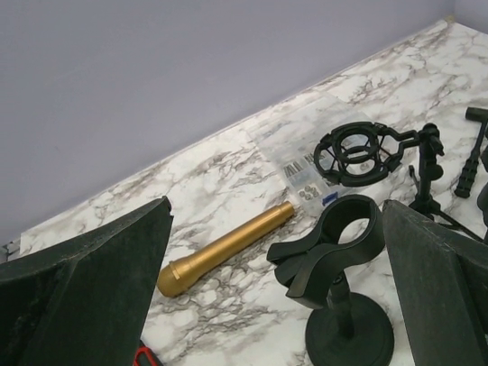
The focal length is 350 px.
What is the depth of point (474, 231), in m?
0.504
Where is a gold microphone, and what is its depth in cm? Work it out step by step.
Location: (183, 272)
Edge pixels: (159, 289), (285, 202)
Size in the image = √((285 - 159)² + (289 - 202)²) = 153 px
True size ≈ 22.7 cm
Distance = focal length × true size / size in the image = 350 × 22.7 / 153 = 51.9 cm
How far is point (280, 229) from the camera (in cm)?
57.3
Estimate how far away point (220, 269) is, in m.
0.544
